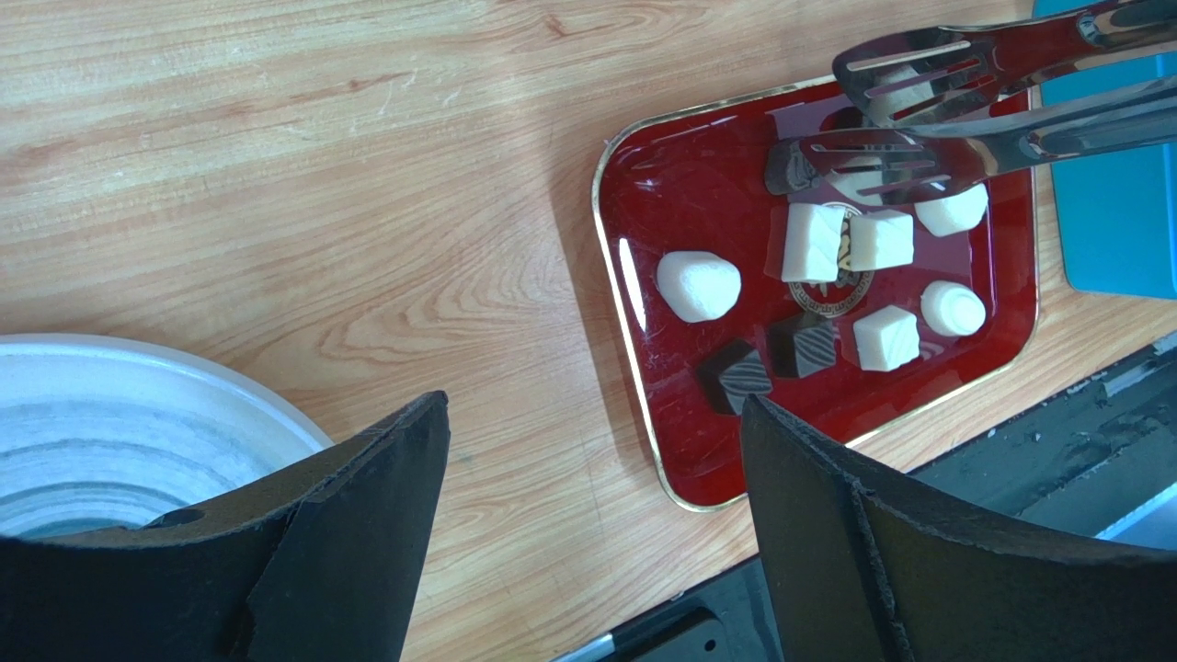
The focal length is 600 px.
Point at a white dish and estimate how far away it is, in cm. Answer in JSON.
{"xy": [124, 428], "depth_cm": 18.4}
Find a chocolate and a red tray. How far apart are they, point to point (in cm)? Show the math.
Chocolate: at (738, 375), depth ≈ 26.0 cm
Red tray: at (691, 207), depth ≈ 25.3 cm
Offset across the image ≈ 7.5 cm
Depth offset = 26.0 − 25.3 = 0.7 cm
Straight-line distance = √(offset across the image² + depth offset²) = √(7.5² + 0.7²) = 7.5 cm
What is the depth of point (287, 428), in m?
0.187
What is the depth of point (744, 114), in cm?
25.3
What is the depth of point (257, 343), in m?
0.204
